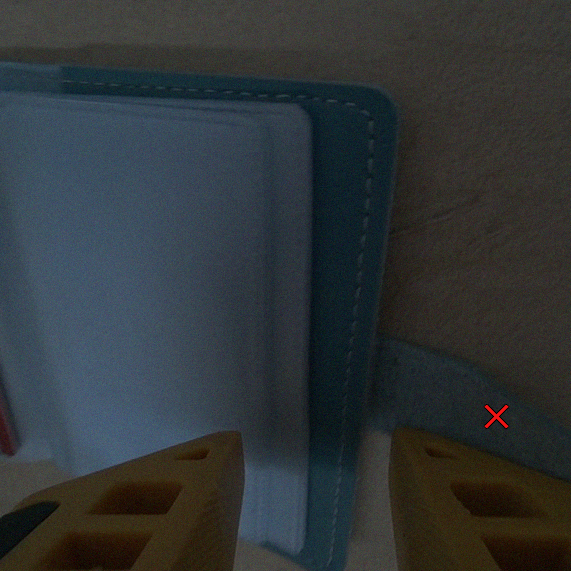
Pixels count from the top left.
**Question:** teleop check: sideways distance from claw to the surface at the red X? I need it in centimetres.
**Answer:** Right: 3.1 centimetres.

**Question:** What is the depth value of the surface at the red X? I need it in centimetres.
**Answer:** 8.0 centimetres.

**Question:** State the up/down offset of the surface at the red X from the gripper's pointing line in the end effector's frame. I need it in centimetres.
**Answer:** Up: 1.6 centimetres.

